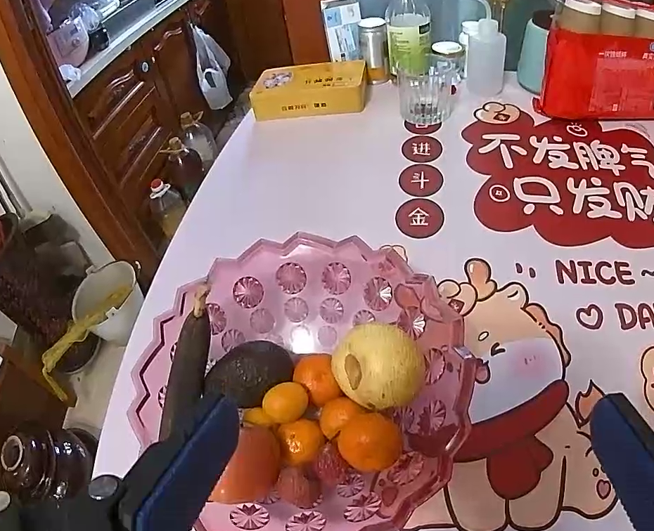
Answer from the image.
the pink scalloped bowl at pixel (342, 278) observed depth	394 mm
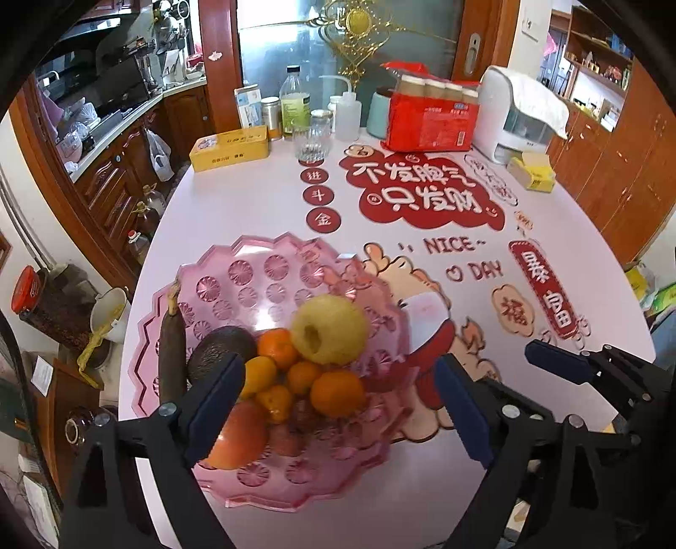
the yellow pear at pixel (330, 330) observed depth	213 mm
